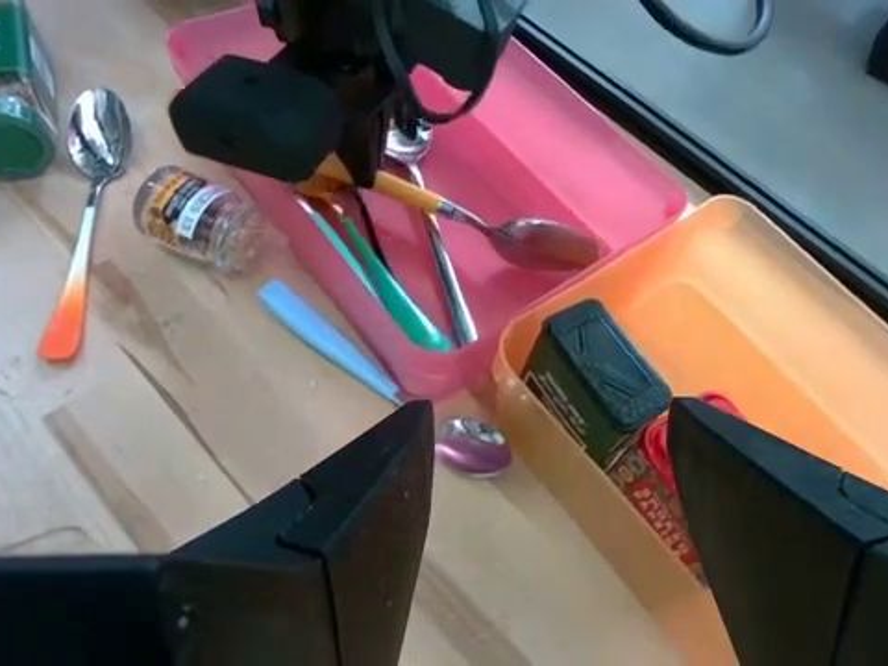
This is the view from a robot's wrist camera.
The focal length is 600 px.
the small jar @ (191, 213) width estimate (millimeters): 41
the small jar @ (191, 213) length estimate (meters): 0.06
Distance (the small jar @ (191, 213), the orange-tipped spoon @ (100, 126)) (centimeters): 10
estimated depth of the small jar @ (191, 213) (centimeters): 30
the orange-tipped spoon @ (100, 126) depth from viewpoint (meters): 0.34
